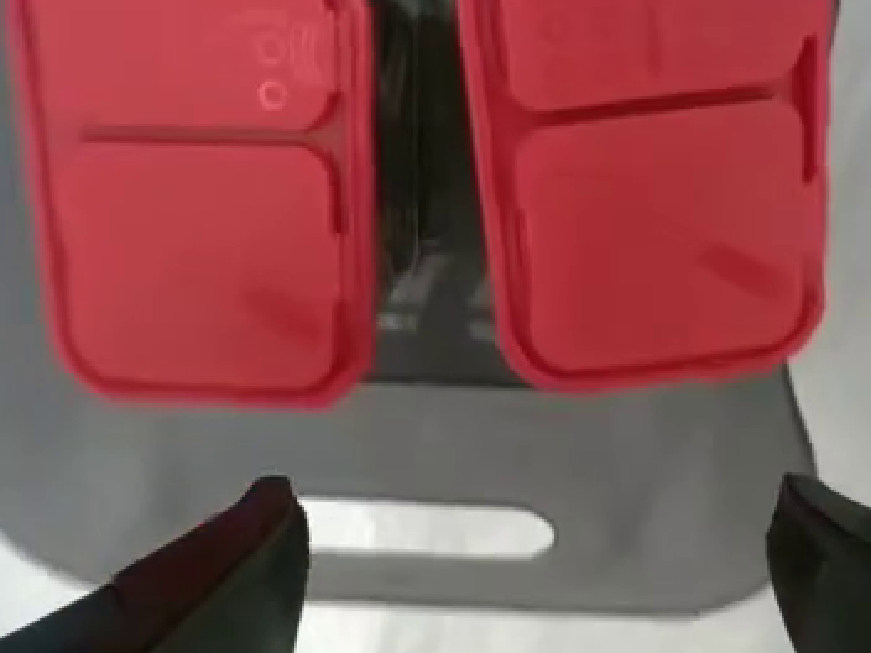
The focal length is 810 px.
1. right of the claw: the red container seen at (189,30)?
no
